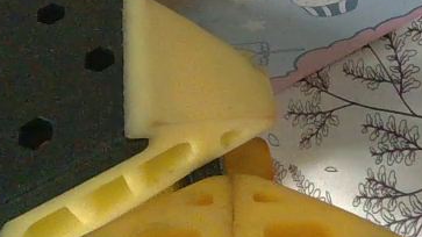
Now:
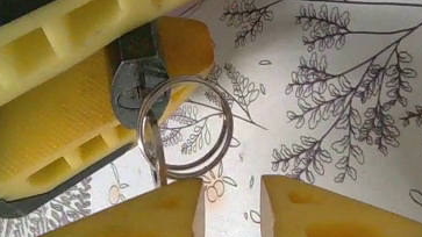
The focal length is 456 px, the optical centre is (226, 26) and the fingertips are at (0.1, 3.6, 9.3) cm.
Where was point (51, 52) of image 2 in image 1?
[128, 192]
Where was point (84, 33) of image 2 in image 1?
[158, 173]
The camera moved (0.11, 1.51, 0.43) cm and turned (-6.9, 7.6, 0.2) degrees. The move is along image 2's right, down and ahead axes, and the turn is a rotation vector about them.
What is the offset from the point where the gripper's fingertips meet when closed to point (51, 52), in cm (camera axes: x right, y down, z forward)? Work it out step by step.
Match in image 1: (128, 192)
Lens distortion: small
Corrected for the turn = (128, 192) rotated by (6.9, -7.6, -0.2) degrees = (68, 137)
Parallax in y = 137 - 52 = 85 px
Pixels from centre = 137 - 26 = 111 px
Depth = (focal length * move down - pixels from centre * move ahead) / parallax = (456 * 1.51 - 111 * 0.43) / 85 = (688.56 - 47.73) / 85 = 640.83 / 85 = 7.5 cm
Right of the camera = (x - centre x) * depth / focal length = (51 - 226) * 7.5 / 456 = -2.9 cm
Down from the camera = (y - centre y) * depth / focal length = (52 - 26) * 7.5 / 456 = 0.4 cm
From the fingertips = (right, down, depth) - fingertips = (-2.9, 0.4, 7.5) - (0.1, 3.6, 9.3) = (-3.0, -3.2, -1.8) cm
Between the fingers? no
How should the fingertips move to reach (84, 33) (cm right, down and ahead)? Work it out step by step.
Match in image 1: (158, 173)
Lens distortion: small
Corrected for the turn = (158, 173) rotated by (6.9, -7.6, -0.2) degrees = (98, 118)
Parallax in y = 118 - 33 = 85 px
Pixels from centre = 118 - 26 = 92 px
Depth = (focal length * move down - pixels from centre * move ahead) / parallax = (456 * 1.51 - 92 * 0.43) / 85 = (688.56 - 39.56) / 85 = 649 / 85 = 7.6 cm
Right of the camera = (x - centre x) * depth / focal length = (84 - 226) * 7.6 / 456 = -2.4 cm
Down from the camera = (y - centre y) * depth / focal length = (33 - 26) * 7.6 / 456 = 0.1 cm
From the fingertips = (right, down, depth) - fingertips = (-2.4, 0.1, 7.6) - (0.1, 3.6, 9.3) = (-2.5, -3.5, -1.7) cm
Between the fingers? no
